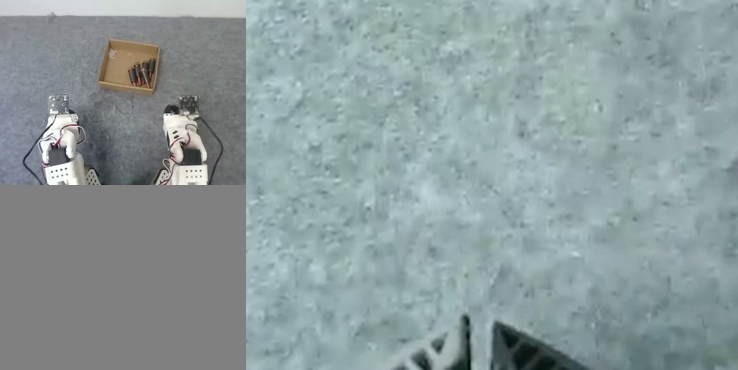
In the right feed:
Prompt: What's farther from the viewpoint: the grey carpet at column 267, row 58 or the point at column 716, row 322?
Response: The grey carpet at column 267, row 58

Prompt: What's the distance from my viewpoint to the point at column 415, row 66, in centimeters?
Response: 21.5cm

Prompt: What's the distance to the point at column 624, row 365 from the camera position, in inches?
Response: 7.0in

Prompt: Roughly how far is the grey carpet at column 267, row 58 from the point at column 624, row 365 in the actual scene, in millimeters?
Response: 131mm

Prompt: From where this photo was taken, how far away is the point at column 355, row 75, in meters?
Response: 0.217m

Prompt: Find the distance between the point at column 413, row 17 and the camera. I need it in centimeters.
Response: 22.3cm

